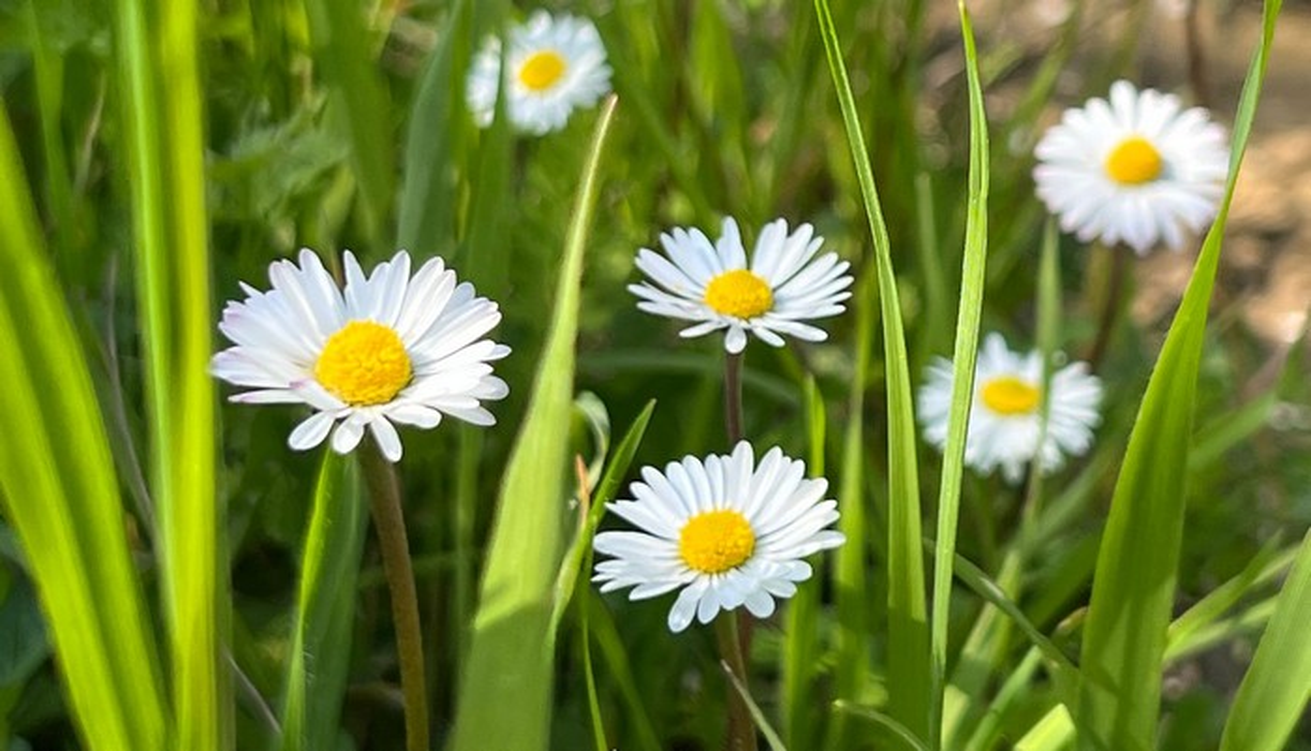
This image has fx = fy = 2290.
Q1. So how far away from us is the daisy flower at x=364, y=351 in this picture (cm)? Roughly is fine. Just the number.
A1. 19

Q2. So how far away from us is the yellow pollen disc at x=364, y=364 in this picture (cm)? Roughly is fine. Just the number.
A2. 19

Q3. So how far away from us is the spot at pixel x=248, y=459 in this picture (cm)? Roughly is fine. Just the number.
A3. 26

Q4. So how far away from us is the spot at pixel x=53, y=529 in this picture (cm)? Roughly is fine. Just the number.
A4. 18

Q5. So how far away from us is the spot at pixel x=708, y=268 in this picture (cm)? Roughly is fine. Just the number.
A5. 22

Q6. So how far away from us is the spot at pixel x=92, y=551 in this picture (cm)? Roughly is fine. Just the number.
A6. 18

